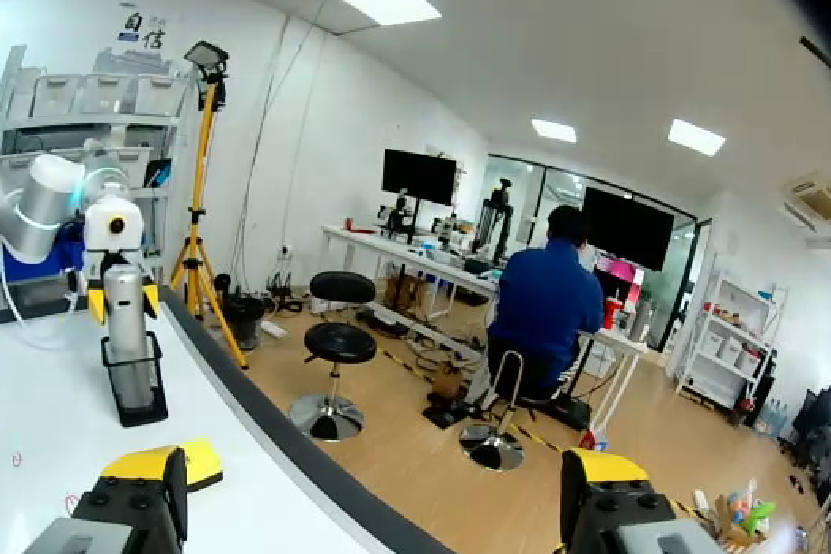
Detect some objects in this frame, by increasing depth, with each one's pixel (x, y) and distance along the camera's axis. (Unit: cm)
1. black mesh pen holder: [136, 385]; 32.5 cm
2. white storage bin: [155, 95]; 126.1 cm
3. white storage bin: [133, 160]; 132.9 cm
4. black round stool: [330, 417]; 158.8 cm
5. yellow tripod: [192, 263]; 171.1 cm
6. black computer monitor: [424, 178]; 235.7 cm

